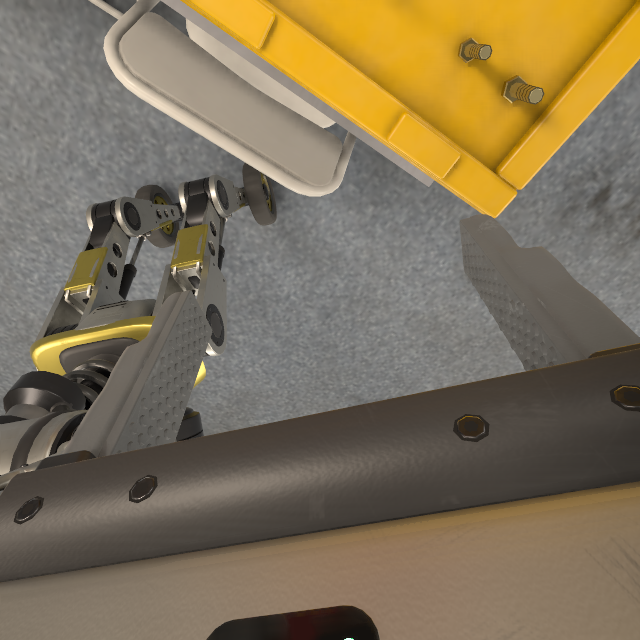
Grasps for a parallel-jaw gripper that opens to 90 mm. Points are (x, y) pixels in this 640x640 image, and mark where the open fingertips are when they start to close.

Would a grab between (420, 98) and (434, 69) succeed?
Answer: No

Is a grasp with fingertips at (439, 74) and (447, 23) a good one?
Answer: No

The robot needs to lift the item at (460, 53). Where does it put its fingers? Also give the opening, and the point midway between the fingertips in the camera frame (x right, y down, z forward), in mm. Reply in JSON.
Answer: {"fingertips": [[462, 65], [481, 34]], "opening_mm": 24, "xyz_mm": [126, -224, 346]}

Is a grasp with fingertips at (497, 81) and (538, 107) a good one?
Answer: Yes

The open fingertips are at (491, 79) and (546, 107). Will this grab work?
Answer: Yes

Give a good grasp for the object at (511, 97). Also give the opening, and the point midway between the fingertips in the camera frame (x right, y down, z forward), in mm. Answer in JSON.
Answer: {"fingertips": [[508, 112], [528, 68]], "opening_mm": 35, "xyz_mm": [171, -198, 360]}

